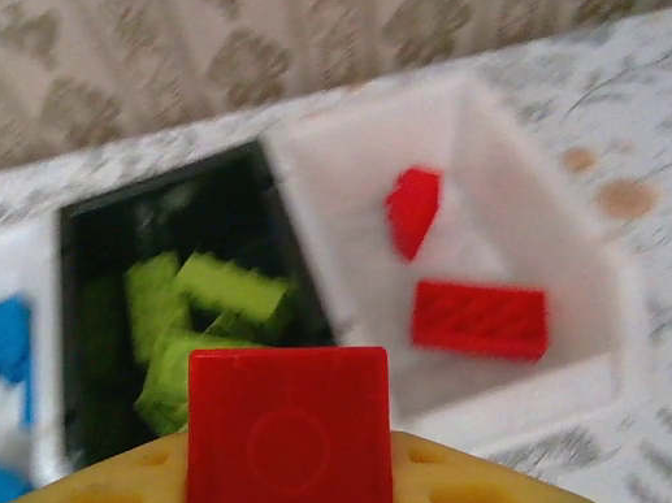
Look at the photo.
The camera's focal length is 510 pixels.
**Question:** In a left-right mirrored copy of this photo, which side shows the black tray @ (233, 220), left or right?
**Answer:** right

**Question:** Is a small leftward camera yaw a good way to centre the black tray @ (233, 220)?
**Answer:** yes

